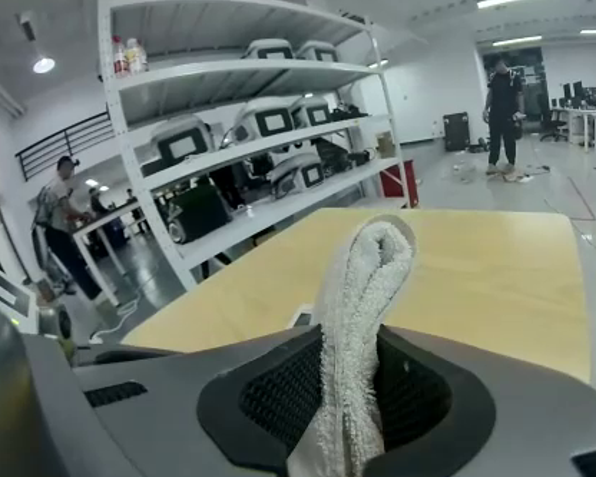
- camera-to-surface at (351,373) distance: 8.5 centimetres.
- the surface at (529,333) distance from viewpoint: 11.0 centimetres.
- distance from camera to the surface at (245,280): 42.4 centimetres.
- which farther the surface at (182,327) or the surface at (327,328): The surface at (182,327).
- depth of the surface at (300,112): 132.8 centimetres.
